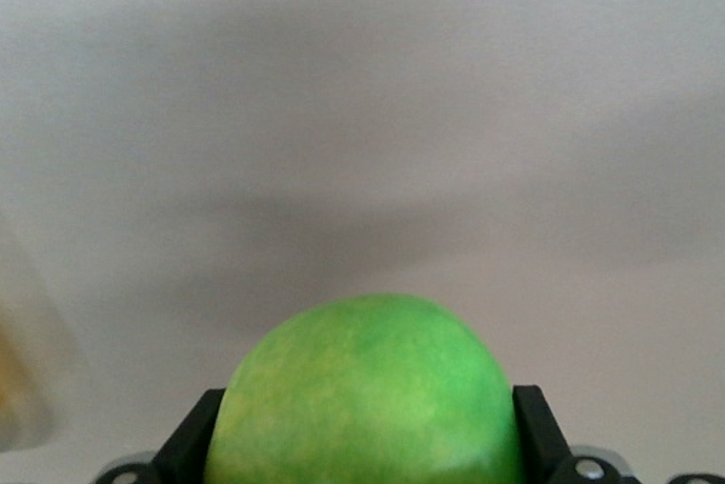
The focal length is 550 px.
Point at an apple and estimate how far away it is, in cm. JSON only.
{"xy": [367, 427], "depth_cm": 11.4}
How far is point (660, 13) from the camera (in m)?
0.240
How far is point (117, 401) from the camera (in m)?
0.348
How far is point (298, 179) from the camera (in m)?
0.277
